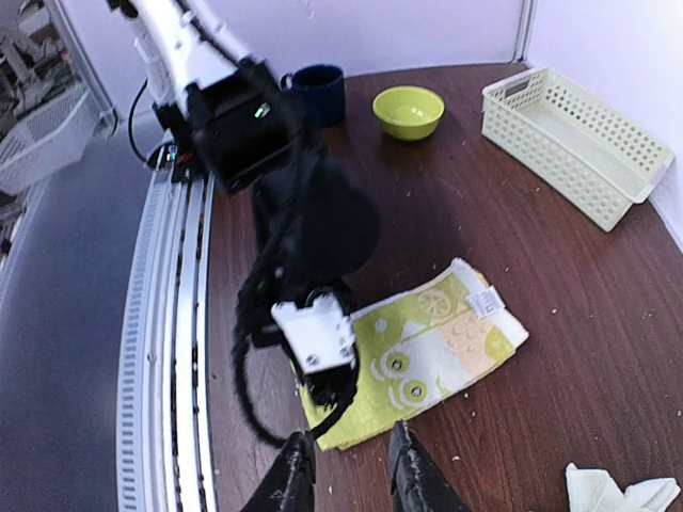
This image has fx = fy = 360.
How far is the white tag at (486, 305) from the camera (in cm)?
38.7
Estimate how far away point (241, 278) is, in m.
0.447
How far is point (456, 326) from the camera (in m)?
0.370
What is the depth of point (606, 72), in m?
0.500
